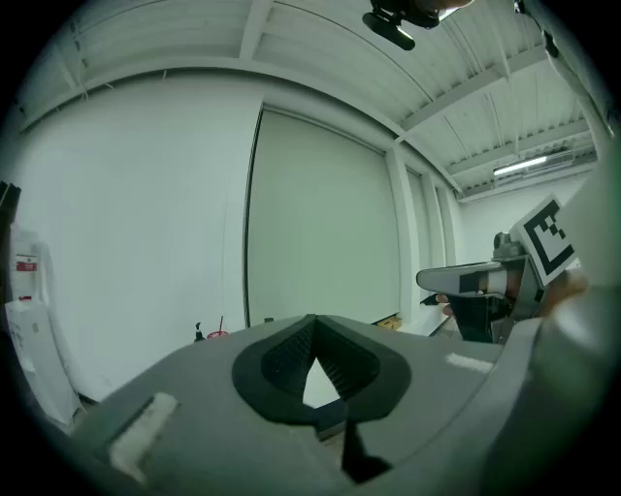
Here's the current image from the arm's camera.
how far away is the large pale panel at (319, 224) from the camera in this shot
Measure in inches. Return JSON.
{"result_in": 44.6}
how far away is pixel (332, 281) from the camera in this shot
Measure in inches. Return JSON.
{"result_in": 44.8}
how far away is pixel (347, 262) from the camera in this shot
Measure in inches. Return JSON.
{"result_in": 47.9}
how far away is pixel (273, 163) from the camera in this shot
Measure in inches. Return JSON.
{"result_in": 39.8}
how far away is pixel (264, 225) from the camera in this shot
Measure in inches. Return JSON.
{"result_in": 37.8}
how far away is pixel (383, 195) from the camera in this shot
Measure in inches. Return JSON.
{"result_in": 60.4}
